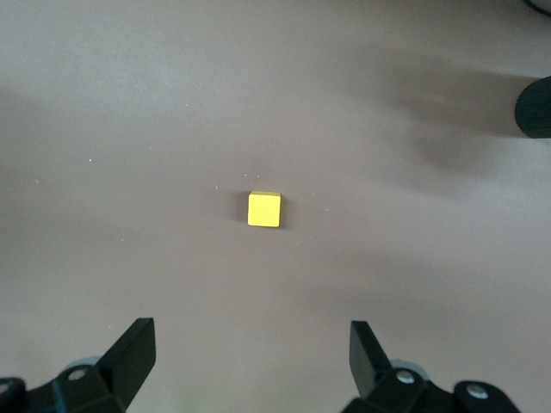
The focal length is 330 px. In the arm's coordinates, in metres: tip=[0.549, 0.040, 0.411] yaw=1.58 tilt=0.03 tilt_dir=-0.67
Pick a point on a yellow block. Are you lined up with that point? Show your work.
Yellow block: pixel (264, 204)
Going straight down, the gripper lands at: (272, 213)
Error right in the picture ≈ -0.013 m
Error up in the picture ≈ 0.015 m
Picture right, in the arm's axes = (cos(yaw), sin(yaw)) = (cos(1.58), sin(1.58)) = (-0.009, 1.000)
Picture up, in the arm's axes = (-sin(yaw), cos(yaw)) = (-1.000, -0.009)
Move = error right × picture right + error up × picture up = -0.013 × (-0.009, 1.000) + 0.015 × (-1.000, -0.009) = (-0.015, -0.013) m
Target = tip + move = (0.549, 0.040) + (-0.015, -0.013) = (0.534, 0.027) m
Length of the move = √((-0.015)² + (-0.013)²) = 0.01985 m
Lined up (within 0.02 m)? 0.01985 < 0.02, so yes
